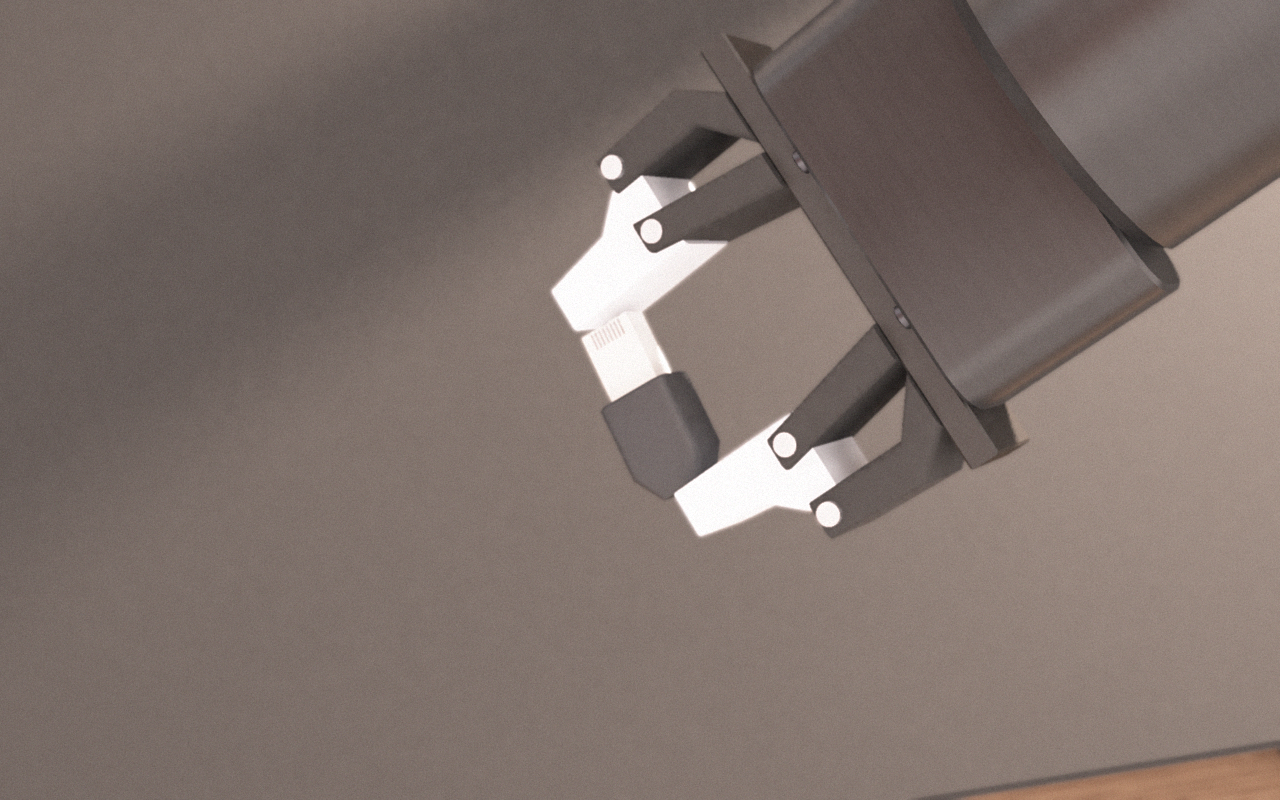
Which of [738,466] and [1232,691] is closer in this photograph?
[738,466]

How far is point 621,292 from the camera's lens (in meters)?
0.31

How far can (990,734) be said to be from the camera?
47.7 cm

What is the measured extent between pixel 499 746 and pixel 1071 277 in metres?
0.27

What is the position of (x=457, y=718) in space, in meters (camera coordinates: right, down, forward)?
(-0.055, 0.096, 0.478)

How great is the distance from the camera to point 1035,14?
0.25 meters

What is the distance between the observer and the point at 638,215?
306mm

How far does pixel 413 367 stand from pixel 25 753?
165mm

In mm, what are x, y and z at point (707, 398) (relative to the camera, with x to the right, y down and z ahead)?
(22, 0, 507)

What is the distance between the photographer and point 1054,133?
9.72 inches

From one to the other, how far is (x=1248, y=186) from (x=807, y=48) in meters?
0.08

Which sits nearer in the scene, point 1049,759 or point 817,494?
point 817,494

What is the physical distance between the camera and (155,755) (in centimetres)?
47.5

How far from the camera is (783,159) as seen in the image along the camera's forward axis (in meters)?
0.29

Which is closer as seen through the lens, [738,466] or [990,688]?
[738,466]

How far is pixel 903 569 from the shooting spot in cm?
49.2

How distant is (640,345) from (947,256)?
69 millimetres
